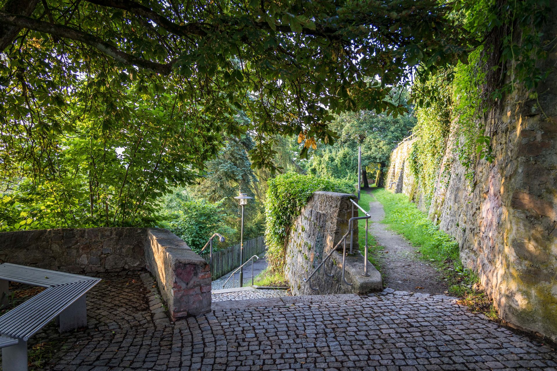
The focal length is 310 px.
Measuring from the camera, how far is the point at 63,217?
5.60 meters

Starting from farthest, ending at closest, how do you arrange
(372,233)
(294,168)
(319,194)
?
1. (294,168)
2. (372,233)
3. (319,194)

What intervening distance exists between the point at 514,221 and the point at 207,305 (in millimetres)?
3486

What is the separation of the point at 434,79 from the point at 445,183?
103 inches

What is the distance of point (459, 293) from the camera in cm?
424

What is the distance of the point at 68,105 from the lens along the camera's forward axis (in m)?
4.42

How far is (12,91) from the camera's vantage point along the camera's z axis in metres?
5.12

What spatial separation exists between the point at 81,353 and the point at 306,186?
20.1ft

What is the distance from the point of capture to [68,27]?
118 inches

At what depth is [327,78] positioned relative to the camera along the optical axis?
138 inches

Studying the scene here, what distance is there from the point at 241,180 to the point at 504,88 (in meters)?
12.3

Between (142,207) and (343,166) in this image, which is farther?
(343,166)

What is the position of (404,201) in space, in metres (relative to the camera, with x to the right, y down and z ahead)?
(5.76, 0.75, 14.07)

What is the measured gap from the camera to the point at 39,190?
5359mm

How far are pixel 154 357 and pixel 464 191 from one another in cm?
546

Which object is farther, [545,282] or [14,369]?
[545,282]

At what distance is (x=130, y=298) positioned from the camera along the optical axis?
4.29 meters

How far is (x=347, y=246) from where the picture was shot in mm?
5617

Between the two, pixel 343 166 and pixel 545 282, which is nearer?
pixel 545 282

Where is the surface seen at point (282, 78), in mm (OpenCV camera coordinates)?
(48, -1137, 3271)

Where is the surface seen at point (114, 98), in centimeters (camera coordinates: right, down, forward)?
(-239, -127, 450)

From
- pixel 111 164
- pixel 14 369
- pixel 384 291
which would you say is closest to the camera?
pixel 14 369

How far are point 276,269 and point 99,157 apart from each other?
6.79m
